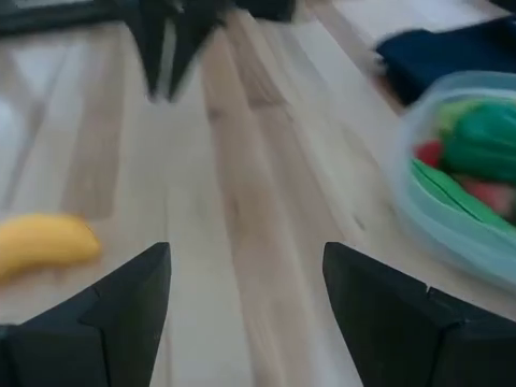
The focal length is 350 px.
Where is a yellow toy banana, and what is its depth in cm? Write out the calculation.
Position in the image: (33, 241)
Edge pixels: (12, 219), (28, 267)
Span in the image = sqrt((28 - 12)^2 + (267 - 219)^2) = 51 px
Real span: about 3.4 cm
Distance from the camera = focal length * real span / span in the image = 350 * 3.4 / 51 = 23.3 cm
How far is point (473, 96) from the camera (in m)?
0.267
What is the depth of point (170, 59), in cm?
28.5
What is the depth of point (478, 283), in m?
0.211
